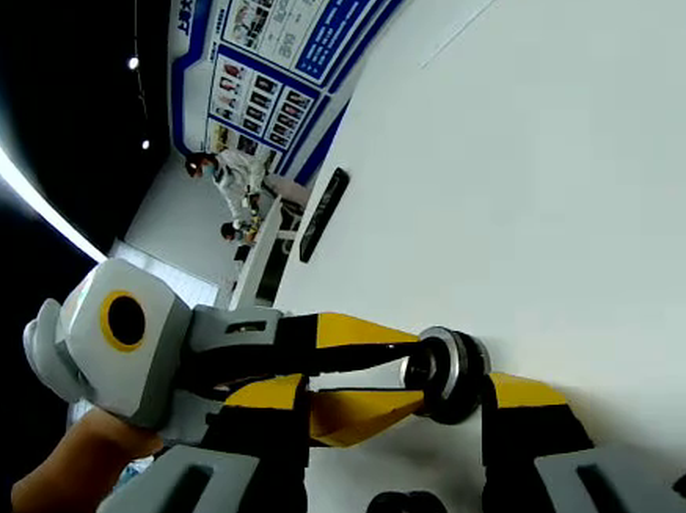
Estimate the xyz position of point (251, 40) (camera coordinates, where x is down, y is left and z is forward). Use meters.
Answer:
(-1.732, 0.825, 2.247)

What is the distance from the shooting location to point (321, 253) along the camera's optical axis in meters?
0.472

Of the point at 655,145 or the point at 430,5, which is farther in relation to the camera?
the point at 430,5

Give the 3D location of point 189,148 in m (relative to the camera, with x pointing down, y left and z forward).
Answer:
(-1.370, 2.111, 3.959)

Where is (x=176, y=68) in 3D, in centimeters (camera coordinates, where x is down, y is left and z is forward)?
(-182.3, 179.0, 269.4)

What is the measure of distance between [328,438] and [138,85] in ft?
13.115

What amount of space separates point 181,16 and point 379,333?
3.213 m

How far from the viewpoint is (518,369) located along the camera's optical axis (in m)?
0.112

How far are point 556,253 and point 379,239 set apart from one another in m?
0.188

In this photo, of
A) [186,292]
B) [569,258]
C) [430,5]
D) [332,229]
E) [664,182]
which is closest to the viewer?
[664,182]

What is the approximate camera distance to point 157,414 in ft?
0.440

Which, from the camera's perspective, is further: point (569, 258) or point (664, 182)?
point (569, 258)

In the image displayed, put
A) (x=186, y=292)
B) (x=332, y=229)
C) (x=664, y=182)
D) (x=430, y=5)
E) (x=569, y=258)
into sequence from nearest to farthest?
(x=664, y=182) → (x=569, y=258) → (x=332, y=229) → (x=430, y=5) → (x=186, y=292)

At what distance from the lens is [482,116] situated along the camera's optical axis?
204 mm

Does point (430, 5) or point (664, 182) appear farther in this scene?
point (430, 5)

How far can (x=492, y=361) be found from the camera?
127mm

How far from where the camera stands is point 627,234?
0.275 ft

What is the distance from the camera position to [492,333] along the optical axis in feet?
0.438

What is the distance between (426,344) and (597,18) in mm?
210

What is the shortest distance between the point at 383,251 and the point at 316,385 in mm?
145

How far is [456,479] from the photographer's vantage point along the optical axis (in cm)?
11.5

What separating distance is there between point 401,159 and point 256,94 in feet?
9.944

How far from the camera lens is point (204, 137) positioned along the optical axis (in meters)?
3.670
